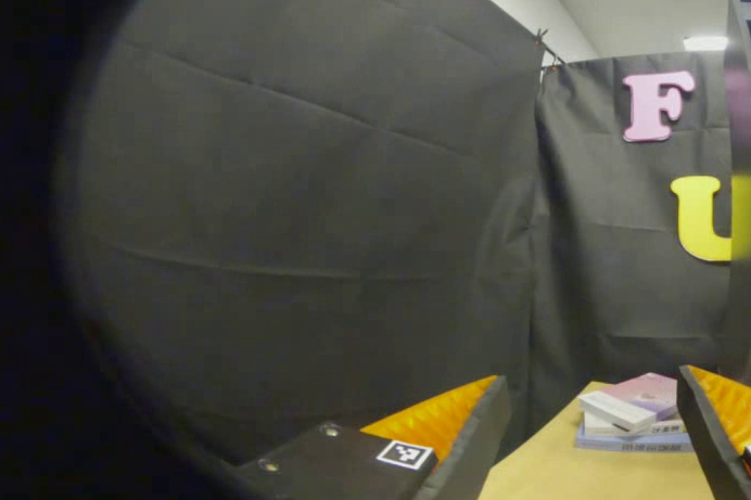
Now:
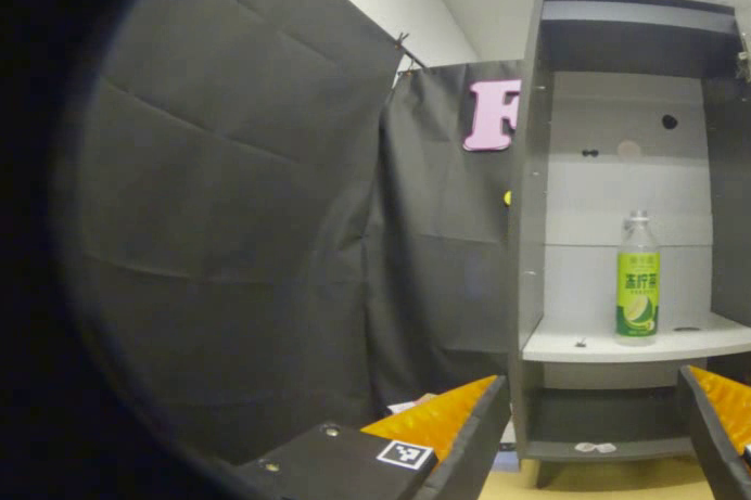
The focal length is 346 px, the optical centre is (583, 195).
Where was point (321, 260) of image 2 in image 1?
[489, 251]
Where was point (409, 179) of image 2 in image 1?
[574, 171]
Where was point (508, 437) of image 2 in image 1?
hidden
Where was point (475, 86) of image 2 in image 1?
[628, 79]
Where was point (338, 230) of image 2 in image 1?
[505, 221]
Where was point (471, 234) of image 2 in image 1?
[641, 223]
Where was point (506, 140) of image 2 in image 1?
[666, 131]
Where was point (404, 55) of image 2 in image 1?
[545, 51]
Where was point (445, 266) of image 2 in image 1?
[617, 254]
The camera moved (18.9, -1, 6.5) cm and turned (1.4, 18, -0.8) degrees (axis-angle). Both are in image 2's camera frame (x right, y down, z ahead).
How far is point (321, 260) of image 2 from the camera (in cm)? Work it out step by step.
In image 1: (489, 251)
Lens distortion: too large to triangulate
Depth ≈ 77.3 cm
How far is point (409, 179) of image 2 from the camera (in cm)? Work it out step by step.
In image 1: (574, 171)
Lens distortion: too large to triangulate
Depth ≈ 106.3 cm
